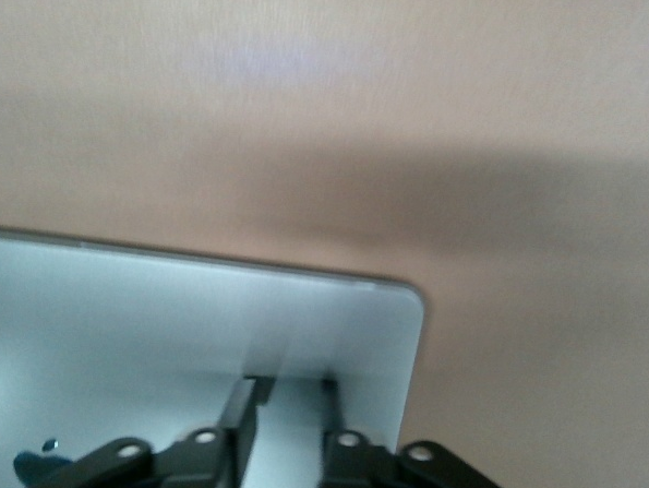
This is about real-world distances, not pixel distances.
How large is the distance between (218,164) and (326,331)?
70mm

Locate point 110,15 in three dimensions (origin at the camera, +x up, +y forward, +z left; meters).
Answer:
(0.072, 0.133, 0.068)

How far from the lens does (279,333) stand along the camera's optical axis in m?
0.154

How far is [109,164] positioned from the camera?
0.147 meters

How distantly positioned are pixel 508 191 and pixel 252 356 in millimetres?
108

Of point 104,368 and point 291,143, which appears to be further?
point 104,368

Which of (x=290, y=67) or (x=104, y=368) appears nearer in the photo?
(x=290, y=67)

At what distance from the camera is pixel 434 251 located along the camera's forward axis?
149 millimetres

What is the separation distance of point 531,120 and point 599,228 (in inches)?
1.74

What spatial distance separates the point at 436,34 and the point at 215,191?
0.087 m

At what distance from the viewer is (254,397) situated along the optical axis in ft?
0.514

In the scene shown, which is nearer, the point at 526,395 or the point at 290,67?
the point at 290,67

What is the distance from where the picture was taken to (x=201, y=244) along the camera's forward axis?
15.4 centimetres

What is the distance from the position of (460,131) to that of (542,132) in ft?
0.084

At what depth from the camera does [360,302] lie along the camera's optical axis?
0.149m

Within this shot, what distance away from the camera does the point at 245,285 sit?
0.150 meters

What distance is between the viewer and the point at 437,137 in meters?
0.137

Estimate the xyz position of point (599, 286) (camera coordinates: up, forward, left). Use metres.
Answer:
(-0.015, 0.148, -0.097)

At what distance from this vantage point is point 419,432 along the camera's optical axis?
0.172m

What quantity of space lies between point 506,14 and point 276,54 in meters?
0.070

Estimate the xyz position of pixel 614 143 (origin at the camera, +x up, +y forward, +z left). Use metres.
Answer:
(0.032, 0.134, -0.092)
